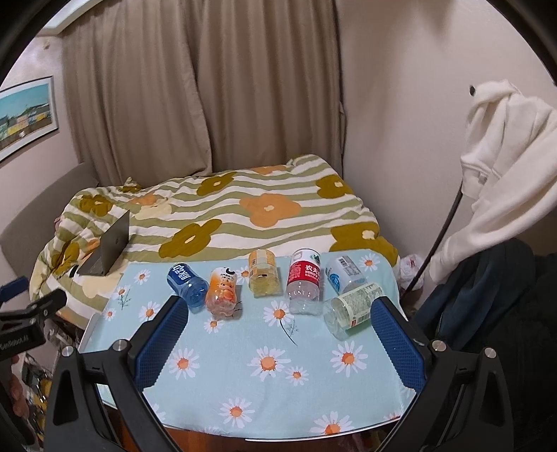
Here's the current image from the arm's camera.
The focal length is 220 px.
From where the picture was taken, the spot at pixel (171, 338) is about 84 millimeters away.
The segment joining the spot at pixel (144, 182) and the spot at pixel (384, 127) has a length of 1789 millimeters.
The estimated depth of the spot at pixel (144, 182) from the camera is 1575 millimeters.
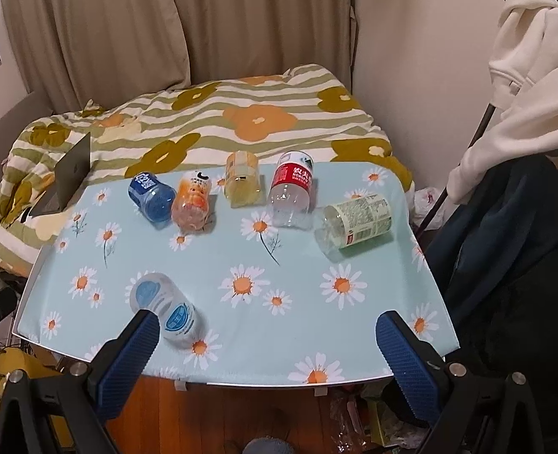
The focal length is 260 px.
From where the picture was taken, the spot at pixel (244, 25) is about 1147 millimeters away.
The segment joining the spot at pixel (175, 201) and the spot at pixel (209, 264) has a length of 111 millimeters.
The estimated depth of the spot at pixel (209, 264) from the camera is 362 millimeters.
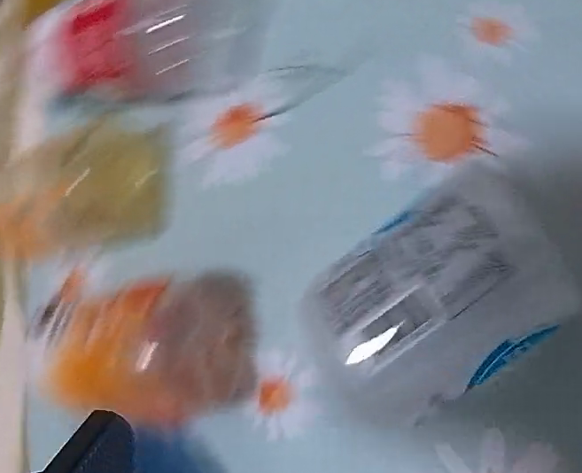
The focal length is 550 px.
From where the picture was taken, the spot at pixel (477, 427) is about 177 millimeters away.
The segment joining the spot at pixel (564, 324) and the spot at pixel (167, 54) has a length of 232 millimeters.
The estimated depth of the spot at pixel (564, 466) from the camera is 160 millimeters.
